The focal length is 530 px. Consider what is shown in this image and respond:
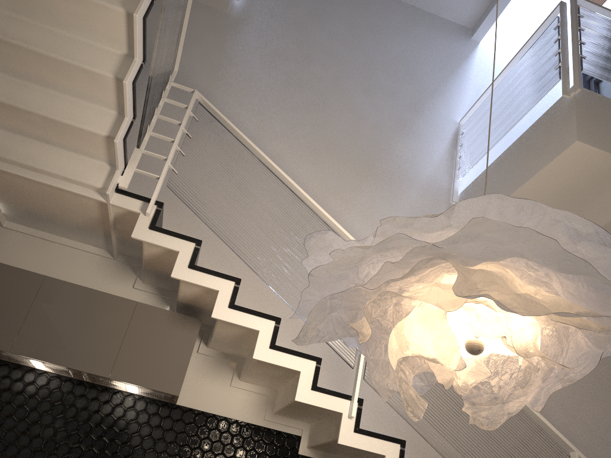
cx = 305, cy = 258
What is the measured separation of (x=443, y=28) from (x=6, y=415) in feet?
18.8

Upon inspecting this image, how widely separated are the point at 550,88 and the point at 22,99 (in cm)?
357

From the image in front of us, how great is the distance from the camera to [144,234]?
10.4ft

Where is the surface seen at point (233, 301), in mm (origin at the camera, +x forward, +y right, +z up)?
(3132, -430, -257)

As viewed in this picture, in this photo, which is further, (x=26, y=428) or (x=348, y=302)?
(x=26, y=428)

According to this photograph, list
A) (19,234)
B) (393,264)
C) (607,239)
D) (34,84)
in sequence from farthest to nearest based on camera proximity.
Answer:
(19,234)
(34,84)
(393,264)
(607,239)

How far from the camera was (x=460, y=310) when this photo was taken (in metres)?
1.50

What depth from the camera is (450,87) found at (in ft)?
18.8

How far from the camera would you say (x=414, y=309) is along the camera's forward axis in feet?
5.06

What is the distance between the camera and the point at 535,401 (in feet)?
4.90

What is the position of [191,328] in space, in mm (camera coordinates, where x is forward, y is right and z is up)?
(3551, -768, -472)

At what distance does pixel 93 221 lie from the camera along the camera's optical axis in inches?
140

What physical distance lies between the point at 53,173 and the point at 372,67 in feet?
11.7

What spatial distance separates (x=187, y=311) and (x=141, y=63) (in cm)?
169

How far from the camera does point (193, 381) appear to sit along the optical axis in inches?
148

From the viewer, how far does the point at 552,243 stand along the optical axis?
110 centimetres

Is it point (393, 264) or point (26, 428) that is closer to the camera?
point (393, 264)

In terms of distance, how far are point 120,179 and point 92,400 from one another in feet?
4.91

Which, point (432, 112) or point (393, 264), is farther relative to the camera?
point (432, 112)

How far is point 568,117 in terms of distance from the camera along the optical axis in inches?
145

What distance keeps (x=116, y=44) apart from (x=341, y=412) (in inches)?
93.4

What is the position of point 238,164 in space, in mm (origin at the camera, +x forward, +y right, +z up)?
(3472, -437, 616)

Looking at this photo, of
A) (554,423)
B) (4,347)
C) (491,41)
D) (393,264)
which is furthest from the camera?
(491,41)
